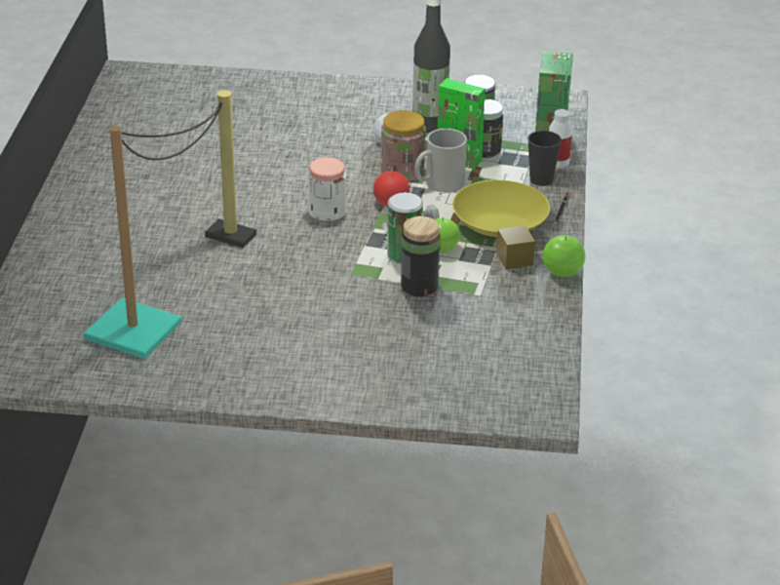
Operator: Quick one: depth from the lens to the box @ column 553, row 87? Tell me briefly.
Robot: The camera is 3.5 metres from the box @ column 553, row 87.
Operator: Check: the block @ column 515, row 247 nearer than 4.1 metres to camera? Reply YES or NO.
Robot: YES
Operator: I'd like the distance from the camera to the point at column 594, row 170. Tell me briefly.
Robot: Approximately 4.9 metres.
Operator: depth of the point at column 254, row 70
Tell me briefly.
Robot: 3.9 metres.
